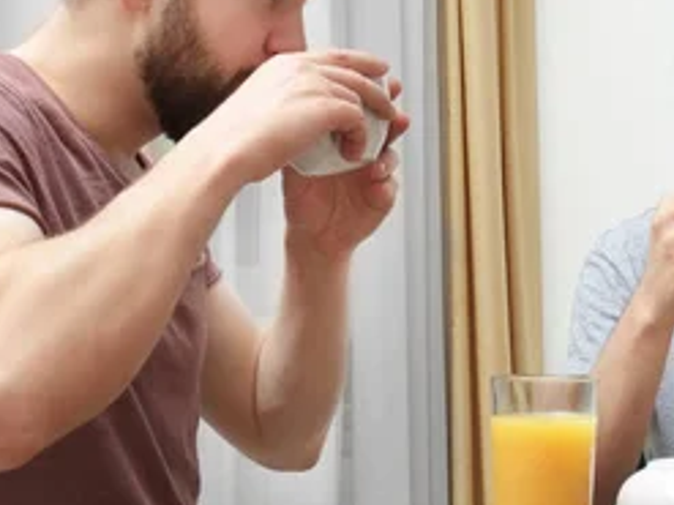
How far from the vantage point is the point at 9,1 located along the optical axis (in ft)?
7.13

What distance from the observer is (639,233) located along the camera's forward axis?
5.95 ft

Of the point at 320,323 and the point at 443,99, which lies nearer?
the point at 320,323

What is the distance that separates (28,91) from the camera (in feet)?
4.09

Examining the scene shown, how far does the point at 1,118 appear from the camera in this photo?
1185 mm

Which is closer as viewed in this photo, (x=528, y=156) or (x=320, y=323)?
(x=320, y=323)

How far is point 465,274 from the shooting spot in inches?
120

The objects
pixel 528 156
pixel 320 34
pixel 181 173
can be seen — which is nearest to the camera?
pixel 181 173

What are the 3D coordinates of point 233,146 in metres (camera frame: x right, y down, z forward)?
(-0.08, -0.08, 1.07)

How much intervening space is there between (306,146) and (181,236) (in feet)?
0.43

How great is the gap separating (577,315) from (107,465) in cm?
76

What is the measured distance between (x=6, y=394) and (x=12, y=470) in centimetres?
17

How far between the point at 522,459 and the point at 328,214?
0.52 metres

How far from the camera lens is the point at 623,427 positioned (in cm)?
149

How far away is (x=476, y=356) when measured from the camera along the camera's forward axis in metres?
3.04

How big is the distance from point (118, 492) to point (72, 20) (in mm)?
450

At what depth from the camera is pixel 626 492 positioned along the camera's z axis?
3.45 ft

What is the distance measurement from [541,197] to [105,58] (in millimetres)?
2072

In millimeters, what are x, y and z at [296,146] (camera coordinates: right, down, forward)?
(-31, -82, 1095)

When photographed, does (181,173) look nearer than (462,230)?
Yes

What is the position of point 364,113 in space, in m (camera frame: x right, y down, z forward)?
(0.02, -0.12, 1.20)

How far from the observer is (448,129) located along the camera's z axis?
3.08 metres

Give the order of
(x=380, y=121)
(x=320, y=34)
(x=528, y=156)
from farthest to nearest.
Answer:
(x=528, y=156) → (x=320, y=34) → (x=380, y=121)
